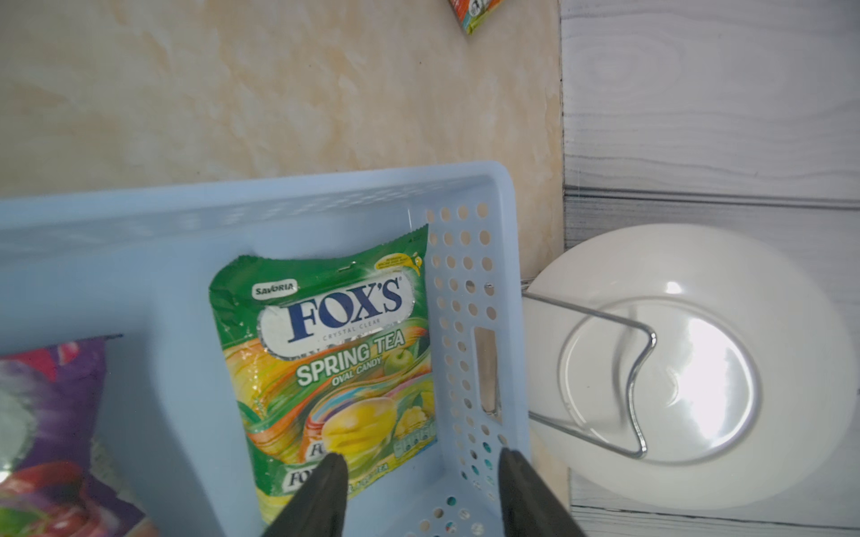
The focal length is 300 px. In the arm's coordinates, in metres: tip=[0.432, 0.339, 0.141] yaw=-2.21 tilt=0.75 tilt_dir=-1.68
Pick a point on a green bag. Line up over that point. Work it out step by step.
Green bag: pixel (325, 362)
Spot straight below the gripper: (322, 367)
Offset right in the picture ~ 0.001 m
Offset up in the picture ~ 0.002 m
Picture right, in the arm's axes = (cos(yaw), sin(yaw)) = (cos(-2.21), sin(-2.21)) = (-0.597, -0.803)
Picture up, in the arm's axes = (-sin(yaw), cos(yaw)) = (0.803, -0.597)
Move = offset right * picture right + offset up * picture up = 0.001 * (-0.597, -0.803) + 0.002 * (0.803, -0.597) = (0.001, -0.002) m
Target = tip + move = (0.432, 0.339) + (0.001, -0.002) = (0.433, 0.337) m
Distance to move = sqrt(0.001**2 + (-0.002)**2) = 0.002 m
Lined up to begin with (within 0.02 m)? 0.002 < 0.02, so yes
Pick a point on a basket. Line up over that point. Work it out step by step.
Basket: pixel (233, 195)
Spot straight below the gripper: (322, 367)
Offset right in the picture ~ -0.045 m
Offset up in the picture ~ 0.075 m
Picture right, in the arm's axes = (cos(yaw), sin(yaw)) = (cos(-2.21), sin(-2.21)) = (-0.597, -0.803)
Picture up, in the arm's axes = (-sin(yaw), cos(yaw)) = (0.803, -0.597)
Move = offset right * picture right + offset up * picture up = -0.045 * (-0.597, -0.803) + 0.075 * (0.803, -0.597) = (0.087, -0.009) m
Target = tip + move = (0.432, 0.339) + (0.087, -0.009) = (0.519, 0.330) m
Distance to move = sqrt(0.087**2 + (-0.009)**2) = 0.087 m
Lined up to begin with (within 0.02 m)? 0.087 >= 0.02, so no
